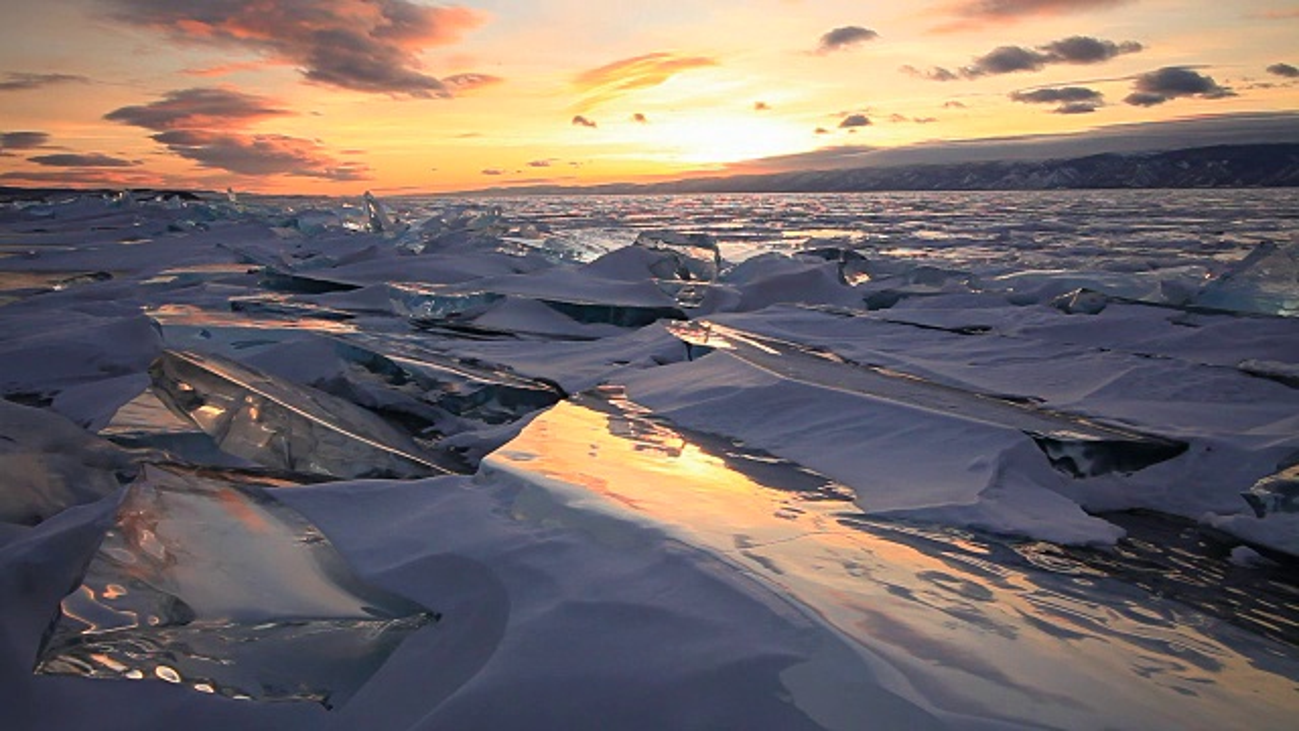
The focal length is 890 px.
Input: How far off is the ice fragment @ <224, 595> from whoever took this picture?
A: 7.4ft
B: 4.4ft
Output: B
Input: At what distance from the camera does the ice shard @ <940, 399> appear?
A: 9.1ft
B: 12.7ft
Output: A
Input: What is the Euclidean distance between the ice fragment @ <224, 595> and the ice shard @ <940, 399>?
A: 27.1ft
B: 53.6ft
C: 13.8ft
D: 7.0ft
Output: D
Input: I'd like the distance from the camera to the spot at <1297, 539>.
A: 6.1ft
B: 3.4ft
Output: A
Input: I'd like the distance from the camera to the spot at <177, 409>.
A: 7.6ft
B: 3.6ft
Output: A
